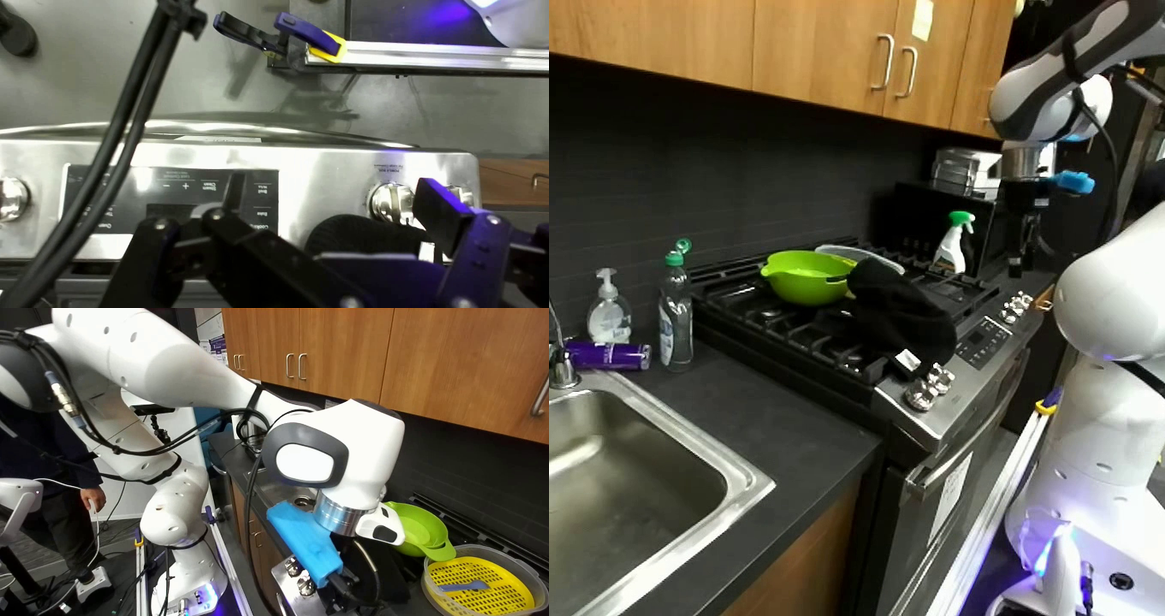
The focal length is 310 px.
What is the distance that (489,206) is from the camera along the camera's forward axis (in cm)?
47.3

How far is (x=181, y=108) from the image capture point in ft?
3.973

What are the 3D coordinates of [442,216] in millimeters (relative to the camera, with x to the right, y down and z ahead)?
(72, 27, 136)

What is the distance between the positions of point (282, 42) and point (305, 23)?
0.109 meters

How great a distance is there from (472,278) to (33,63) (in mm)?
1472

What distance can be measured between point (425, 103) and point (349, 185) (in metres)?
1.070

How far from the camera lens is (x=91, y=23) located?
115.4 cm

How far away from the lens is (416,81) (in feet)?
4.178

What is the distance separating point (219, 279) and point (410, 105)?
4.329 ft

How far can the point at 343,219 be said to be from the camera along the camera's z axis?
33.5 cm

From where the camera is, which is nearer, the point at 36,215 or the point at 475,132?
the point at 36,215

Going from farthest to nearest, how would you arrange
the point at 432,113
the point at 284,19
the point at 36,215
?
the point at 432,113, the point at 36,215, the point at 284,19

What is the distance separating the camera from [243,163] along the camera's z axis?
1.242ft

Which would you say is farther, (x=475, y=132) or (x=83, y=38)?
(x=475, y=132)

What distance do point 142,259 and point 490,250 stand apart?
0.100 m

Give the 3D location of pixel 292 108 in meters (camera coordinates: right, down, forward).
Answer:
(0.068, -0.180, 1.240)

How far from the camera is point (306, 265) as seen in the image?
0.271 feet

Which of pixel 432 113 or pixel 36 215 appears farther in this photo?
pixel 432 113

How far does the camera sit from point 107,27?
1160 mm

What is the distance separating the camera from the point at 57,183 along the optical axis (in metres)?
0.362

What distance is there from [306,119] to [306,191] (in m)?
0.891

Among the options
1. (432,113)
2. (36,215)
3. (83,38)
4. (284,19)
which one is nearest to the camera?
(284,19)

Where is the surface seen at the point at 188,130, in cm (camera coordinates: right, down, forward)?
(-12.9, -3.4, 47.1)
